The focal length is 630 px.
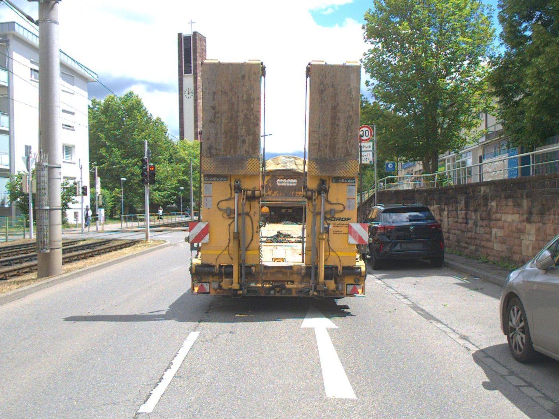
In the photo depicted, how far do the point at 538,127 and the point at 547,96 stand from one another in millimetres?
2204

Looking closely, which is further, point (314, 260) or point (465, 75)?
point (465, 75)

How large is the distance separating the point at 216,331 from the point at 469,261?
903cm

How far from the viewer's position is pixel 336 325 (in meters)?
8.36

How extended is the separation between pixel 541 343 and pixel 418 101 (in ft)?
62.4

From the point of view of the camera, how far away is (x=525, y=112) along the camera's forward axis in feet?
64.2

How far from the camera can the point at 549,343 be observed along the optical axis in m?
5.65

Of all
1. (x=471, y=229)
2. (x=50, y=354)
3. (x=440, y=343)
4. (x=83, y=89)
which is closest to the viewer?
(x=50, y=354)

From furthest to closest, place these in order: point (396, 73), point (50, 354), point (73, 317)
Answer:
1. point (396, 73)
2. point (73, 317)
3. point (50, 354)

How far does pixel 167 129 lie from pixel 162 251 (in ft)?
166

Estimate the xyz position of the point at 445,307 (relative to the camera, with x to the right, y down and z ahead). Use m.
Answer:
(2.56, 1.44, 9.61)

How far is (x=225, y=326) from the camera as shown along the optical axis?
8159 millimetres

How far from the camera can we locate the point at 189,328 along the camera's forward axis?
8067 millimetres

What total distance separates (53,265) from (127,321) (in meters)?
5.84

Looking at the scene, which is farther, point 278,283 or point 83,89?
point 83,89

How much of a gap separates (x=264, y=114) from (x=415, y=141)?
17172 mm

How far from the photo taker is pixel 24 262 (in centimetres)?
1948

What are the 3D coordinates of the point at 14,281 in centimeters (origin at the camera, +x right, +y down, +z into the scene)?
(-592, 152, 1414)

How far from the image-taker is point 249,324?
27.4 ft

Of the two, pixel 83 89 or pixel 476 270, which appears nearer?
pixel 476 270

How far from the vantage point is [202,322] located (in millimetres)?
8389

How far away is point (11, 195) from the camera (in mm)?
44149

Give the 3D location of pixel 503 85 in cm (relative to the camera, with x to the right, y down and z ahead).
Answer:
(729, -384, 2025)
